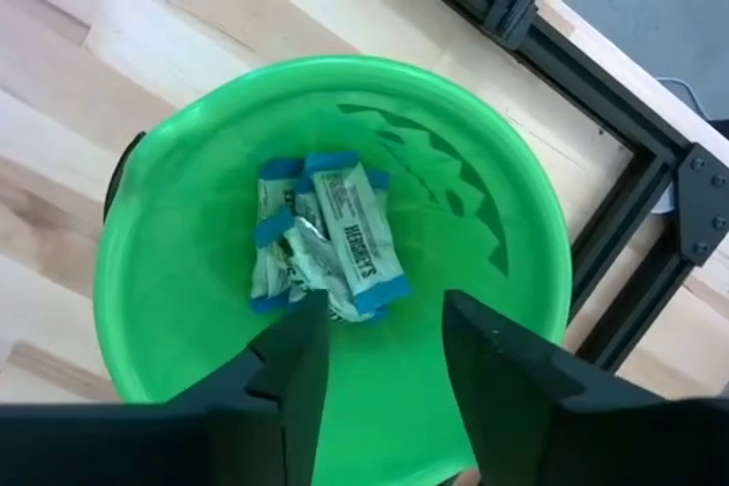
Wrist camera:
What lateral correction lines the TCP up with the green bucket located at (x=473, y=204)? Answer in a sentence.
The left/right displacement of the green bucket located at (x=473, y=204) relative to the tool tip is 0.042 meters to the right.

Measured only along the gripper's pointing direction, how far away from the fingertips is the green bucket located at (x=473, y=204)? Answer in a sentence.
The forward offset of the green bucket located at (x=473, y=204) from the gripper's fingertips along the gripper's pointing direction is 0.094 meters.

